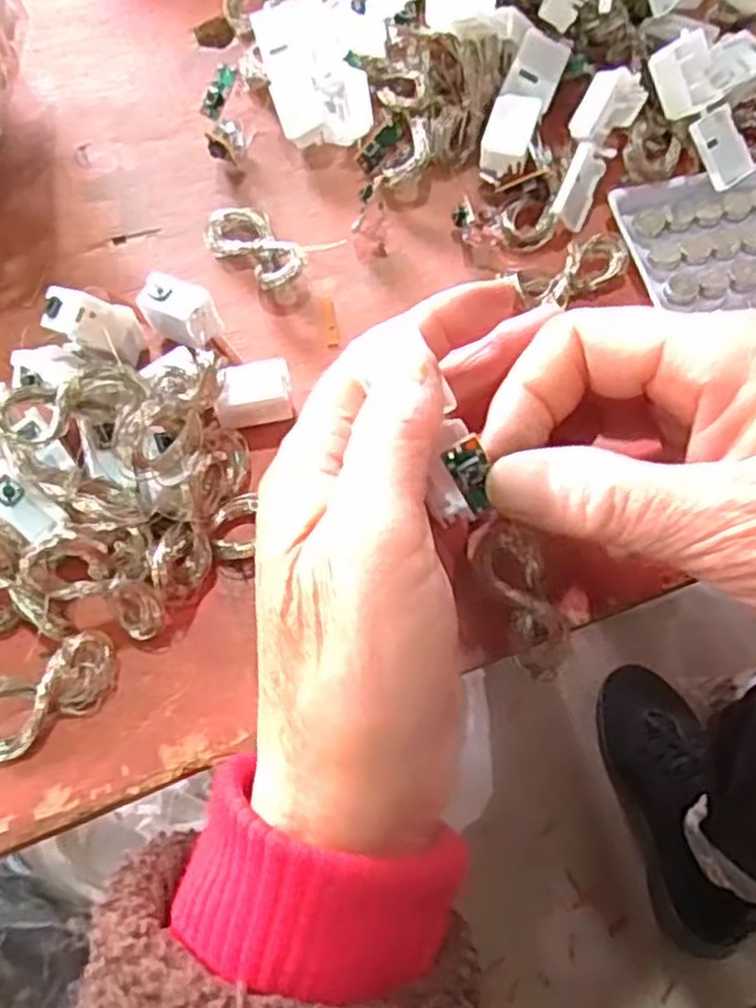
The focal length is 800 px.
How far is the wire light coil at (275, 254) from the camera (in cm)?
29.9
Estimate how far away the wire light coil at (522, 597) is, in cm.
23.7
